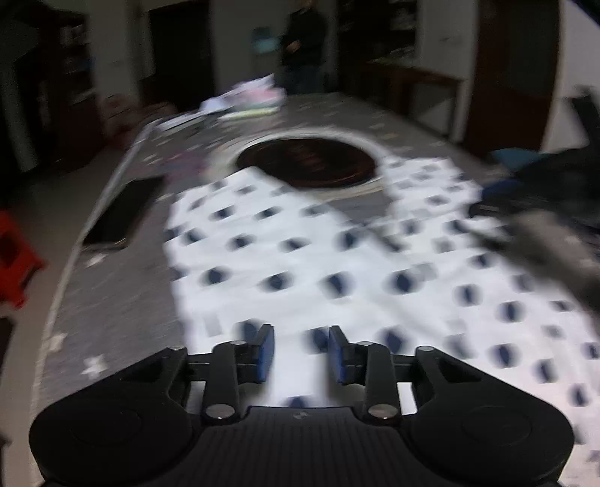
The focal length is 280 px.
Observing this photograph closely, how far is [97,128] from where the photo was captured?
286.3 cm

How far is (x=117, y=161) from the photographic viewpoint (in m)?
2.480

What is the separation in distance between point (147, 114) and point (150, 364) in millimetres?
3689

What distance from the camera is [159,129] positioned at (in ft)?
2.151

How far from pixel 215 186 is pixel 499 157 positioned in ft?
4.111

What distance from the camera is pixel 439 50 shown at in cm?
195.2

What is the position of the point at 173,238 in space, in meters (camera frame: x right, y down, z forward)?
(-0.131, -0.006, 0.269)

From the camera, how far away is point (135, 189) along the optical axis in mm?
354

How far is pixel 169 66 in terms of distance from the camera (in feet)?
11.423

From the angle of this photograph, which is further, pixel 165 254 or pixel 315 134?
pixel 315 134

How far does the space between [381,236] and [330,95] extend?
849mm

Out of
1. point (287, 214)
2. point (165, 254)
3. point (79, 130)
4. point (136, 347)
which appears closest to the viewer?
point (136, 347)

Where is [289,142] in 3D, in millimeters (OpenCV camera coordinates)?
(-20, -189, 497)

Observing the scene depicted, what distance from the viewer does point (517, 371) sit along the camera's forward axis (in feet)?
0.456

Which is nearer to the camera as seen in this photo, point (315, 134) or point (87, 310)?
point (87, 310)

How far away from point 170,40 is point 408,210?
490.5 cm

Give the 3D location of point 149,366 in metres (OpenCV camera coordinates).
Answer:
(-0.049, 0.039, 0.074)

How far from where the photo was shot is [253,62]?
3853mm

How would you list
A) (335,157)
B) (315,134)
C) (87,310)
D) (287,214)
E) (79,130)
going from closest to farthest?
(87,310)
(287,214)
(335,157)
(315,134)
(79,130)

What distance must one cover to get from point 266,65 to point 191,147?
4396 millimetres

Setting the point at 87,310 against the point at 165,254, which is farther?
the point at 165,254

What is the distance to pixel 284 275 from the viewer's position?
0.224 m

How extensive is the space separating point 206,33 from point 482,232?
4.895m
